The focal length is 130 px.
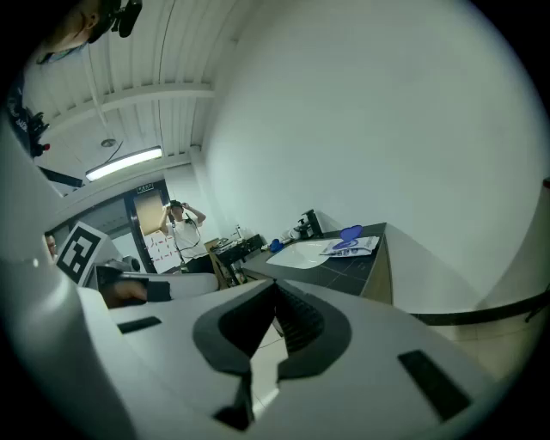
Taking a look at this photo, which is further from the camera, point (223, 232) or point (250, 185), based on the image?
point (223, 232)

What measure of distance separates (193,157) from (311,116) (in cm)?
250.2

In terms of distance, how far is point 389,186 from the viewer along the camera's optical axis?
47.0 centimetres

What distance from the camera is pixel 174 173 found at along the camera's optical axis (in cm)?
215.3

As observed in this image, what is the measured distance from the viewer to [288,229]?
1.091 m

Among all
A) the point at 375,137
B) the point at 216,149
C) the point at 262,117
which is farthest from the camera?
the point at 216,149

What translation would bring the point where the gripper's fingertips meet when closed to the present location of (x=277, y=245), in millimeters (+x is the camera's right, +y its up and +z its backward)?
(19, -157, -820)

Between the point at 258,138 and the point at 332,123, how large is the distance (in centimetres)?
64.3

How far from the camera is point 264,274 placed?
605 millimetres

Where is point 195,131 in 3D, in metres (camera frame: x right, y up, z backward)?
(-1.432, 1.519, -1.863)

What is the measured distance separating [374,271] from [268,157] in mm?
988

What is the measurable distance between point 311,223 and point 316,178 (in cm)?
28.1

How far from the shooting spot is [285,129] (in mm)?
771

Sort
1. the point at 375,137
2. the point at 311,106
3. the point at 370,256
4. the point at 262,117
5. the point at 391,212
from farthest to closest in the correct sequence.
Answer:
the point at 262,117, the point at 311,106, the point at 391,212, the point at 375,137, the point at 370,256

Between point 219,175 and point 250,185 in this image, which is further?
point 219,175

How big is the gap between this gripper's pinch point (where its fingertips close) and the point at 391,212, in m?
0.689

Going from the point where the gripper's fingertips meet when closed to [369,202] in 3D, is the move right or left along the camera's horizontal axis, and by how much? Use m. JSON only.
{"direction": "right", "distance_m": 0.480}

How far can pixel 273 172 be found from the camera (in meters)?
0.997

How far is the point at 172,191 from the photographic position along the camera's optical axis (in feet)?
6.893

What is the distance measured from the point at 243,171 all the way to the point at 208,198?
1.358m

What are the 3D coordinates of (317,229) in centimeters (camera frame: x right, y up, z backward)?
(26.9, -8.0, -80.4)

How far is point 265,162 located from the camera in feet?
3.354

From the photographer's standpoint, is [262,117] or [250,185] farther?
[250,185]

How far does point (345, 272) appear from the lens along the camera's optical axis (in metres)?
0.349

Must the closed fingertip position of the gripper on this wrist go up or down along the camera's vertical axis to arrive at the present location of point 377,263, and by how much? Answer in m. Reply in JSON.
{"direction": "down", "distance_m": 0.096}

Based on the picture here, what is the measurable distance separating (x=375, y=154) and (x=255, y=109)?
0.963 m

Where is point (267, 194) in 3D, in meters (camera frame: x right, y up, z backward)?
(-0.069, 0.196, -1.143)
